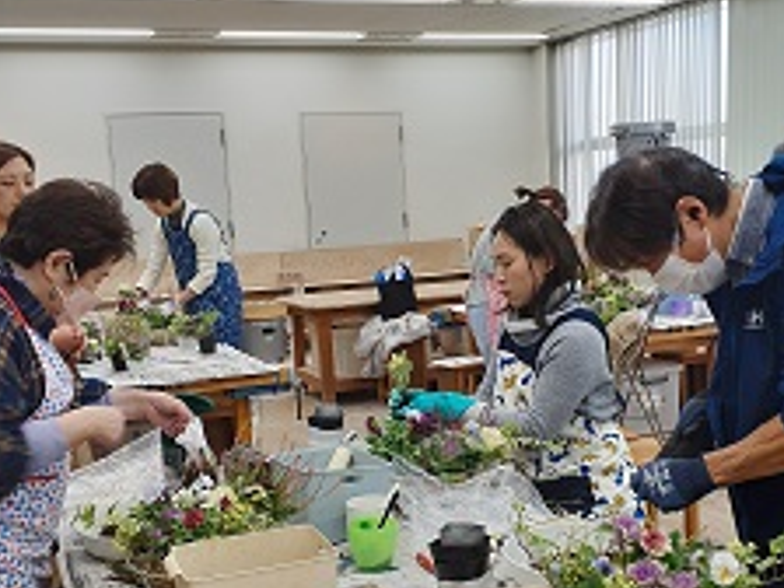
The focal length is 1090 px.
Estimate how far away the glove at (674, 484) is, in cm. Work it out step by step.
Edge pixels: (632, 486), (716, 486)
Actual size ≈ 12.9 cm
Size in pixels = 716 - 632 = 84 px
Distance = focal length * actual size / size in pixels = 1090 * 12.9 / 84 = 167.4 cm
